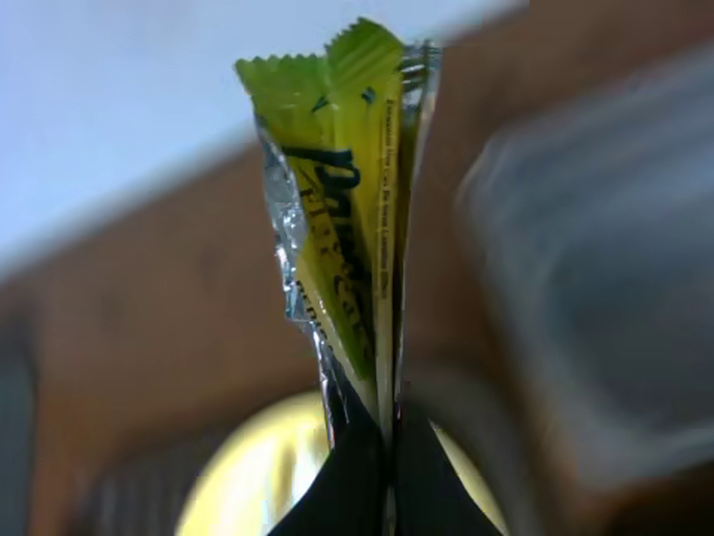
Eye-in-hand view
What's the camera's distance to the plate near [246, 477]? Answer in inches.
It's roughly 11.0 in from the lens.

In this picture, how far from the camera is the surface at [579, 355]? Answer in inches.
The surface at [579, 355] sits about 9.7 in away.

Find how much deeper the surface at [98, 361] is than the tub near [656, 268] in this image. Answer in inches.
The gap is 5.0 in.

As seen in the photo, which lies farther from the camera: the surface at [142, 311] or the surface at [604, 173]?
The farther one is the surface at [142, 311].

